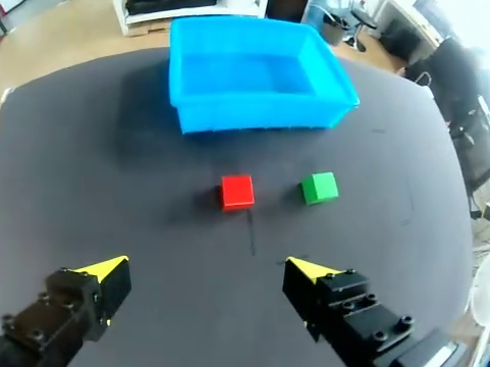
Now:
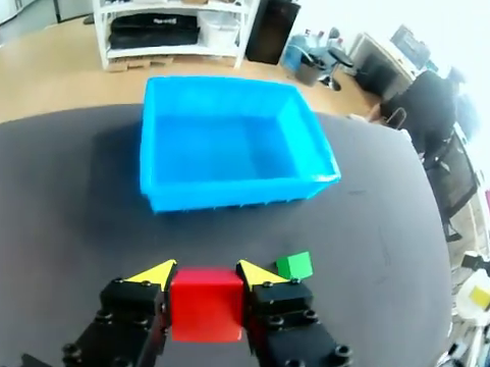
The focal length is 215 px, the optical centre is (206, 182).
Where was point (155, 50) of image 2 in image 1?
[174, 13]
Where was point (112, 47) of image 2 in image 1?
[130, 13]
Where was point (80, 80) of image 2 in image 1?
[101, 47]
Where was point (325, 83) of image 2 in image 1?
[349, 43]
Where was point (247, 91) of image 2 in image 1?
[266, 29]
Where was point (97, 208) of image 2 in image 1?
[128, 134]
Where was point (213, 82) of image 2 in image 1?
[234, 21]
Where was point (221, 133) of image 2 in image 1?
[245, 66]
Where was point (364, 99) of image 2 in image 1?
[389, 62]
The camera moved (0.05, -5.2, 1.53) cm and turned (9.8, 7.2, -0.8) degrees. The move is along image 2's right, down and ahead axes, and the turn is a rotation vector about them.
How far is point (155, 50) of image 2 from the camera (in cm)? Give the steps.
Same point in image 1: (174, 13)
Lens distortion: too large to triangulate
Depth by eye ~ 139.8 cm
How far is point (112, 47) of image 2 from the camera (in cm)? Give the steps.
Same point in image 1: (130, 13)
Lens distortion: too large to triangulate
Depth by eye ~ 132.8 cm
